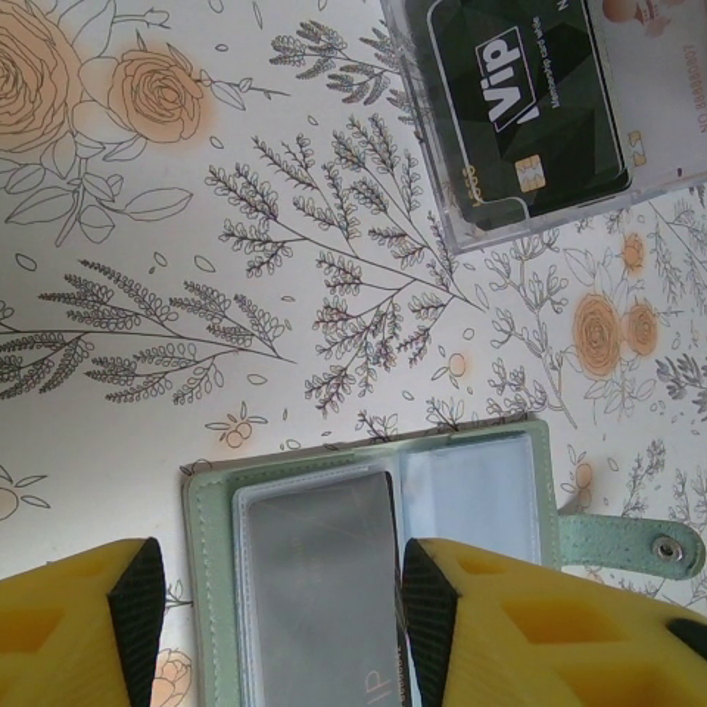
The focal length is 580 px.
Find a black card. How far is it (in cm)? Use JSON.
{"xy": [510, 67], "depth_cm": 20.7}
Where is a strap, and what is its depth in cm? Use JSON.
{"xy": [663, 548], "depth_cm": 21.6}
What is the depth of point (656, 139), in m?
0.198
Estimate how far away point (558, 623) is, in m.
0.070
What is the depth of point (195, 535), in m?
0.156
